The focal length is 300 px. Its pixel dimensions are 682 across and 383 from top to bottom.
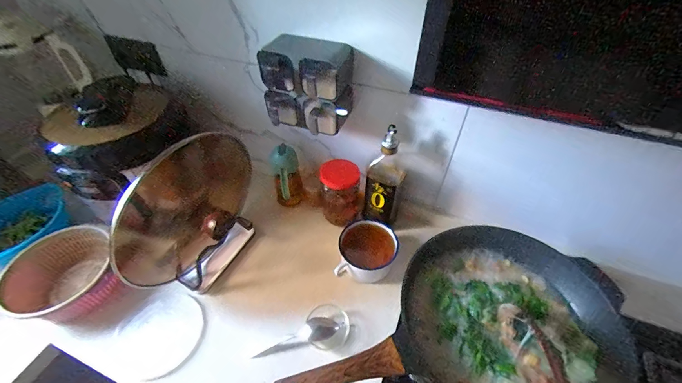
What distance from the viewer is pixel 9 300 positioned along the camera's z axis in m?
0.740

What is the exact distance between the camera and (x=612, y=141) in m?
0.636

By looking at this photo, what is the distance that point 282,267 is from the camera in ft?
2.524

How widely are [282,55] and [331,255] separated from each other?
46.5 centimetres

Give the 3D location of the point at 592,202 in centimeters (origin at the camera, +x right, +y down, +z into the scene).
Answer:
(56.4, 2.4, 68.5)

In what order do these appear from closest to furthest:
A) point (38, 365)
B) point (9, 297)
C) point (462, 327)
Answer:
point (462, 327)
point (38, 365)
point (9, 297)

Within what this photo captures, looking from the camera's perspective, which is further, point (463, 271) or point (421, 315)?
point (463, 271)

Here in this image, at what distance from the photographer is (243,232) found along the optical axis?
0.780 m

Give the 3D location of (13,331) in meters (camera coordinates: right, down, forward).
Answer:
(-0.818, 0.349, 0.760)

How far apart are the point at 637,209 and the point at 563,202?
0.129m

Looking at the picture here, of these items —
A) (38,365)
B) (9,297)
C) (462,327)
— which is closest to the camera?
(462,327)

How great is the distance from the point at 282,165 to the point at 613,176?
0.759m

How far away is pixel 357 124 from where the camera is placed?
0.836 metres

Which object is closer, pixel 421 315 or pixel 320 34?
pixel 421 315

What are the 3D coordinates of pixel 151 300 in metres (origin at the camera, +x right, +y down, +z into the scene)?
(-0.431, 0.248, 0.694)

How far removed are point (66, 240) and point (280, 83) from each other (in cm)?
65.4

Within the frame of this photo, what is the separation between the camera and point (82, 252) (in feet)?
2.526

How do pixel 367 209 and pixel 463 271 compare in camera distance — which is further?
pixel 367 209

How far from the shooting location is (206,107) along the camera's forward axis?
0.641 m

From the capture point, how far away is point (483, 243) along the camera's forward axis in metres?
0.641

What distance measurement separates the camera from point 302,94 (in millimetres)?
602

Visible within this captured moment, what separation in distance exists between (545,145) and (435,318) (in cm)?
45.8

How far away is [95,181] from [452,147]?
0.886 meters
